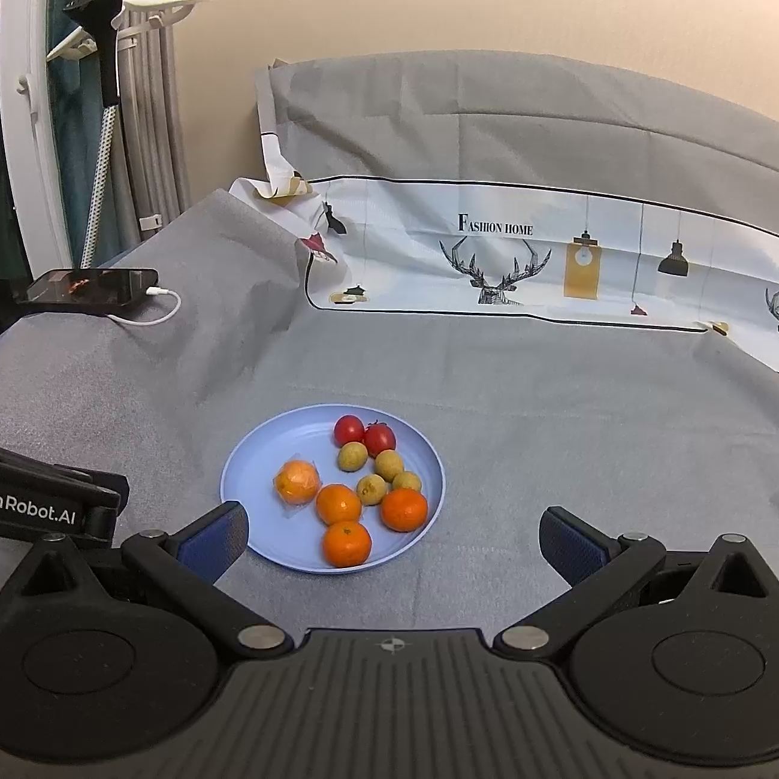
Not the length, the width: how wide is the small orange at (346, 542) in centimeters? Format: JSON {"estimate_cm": 3.8}
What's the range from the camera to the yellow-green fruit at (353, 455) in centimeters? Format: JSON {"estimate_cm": 40.9}
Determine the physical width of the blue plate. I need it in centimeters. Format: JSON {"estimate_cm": 19.6}
